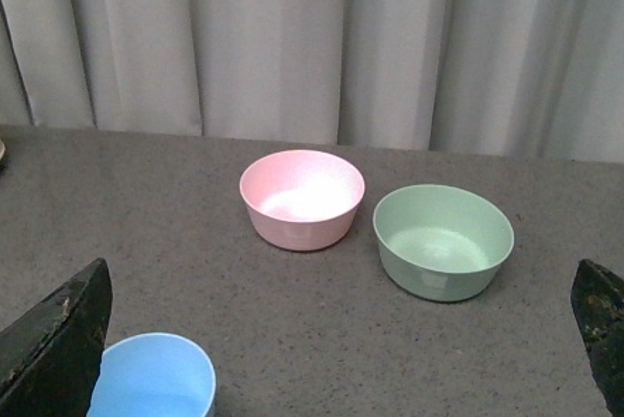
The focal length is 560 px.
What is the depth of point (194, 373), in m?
0.337
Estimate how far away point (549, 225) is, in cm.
55.4
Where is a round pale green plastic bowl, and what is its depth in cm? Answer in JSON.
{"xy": [445, 241], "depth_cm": 52.8}
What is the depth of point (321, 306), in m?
0.464
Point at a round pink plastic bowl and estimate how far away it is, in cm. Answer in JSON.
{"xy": [301, 194], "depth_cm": 59.2}
